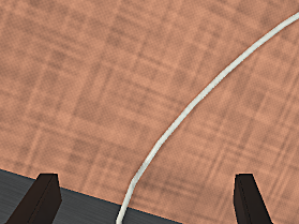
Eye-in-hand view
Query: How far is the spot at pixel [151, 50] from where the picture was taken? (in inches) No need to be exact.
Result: 8 in
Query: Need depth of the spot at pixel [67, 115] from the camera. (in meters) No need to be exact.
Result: 0.22 m
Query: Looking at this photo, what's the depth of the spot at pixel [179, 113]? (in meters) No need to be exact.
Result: 0.22 m
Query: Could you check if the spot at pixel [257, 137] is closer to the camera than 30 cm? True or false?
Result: true
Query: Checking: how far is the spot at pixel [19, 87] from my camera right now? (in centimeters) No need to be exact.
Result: 21 cm
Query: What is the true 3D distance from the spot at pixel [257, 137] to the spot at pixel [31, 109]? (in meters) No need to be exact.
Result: 0.14 m
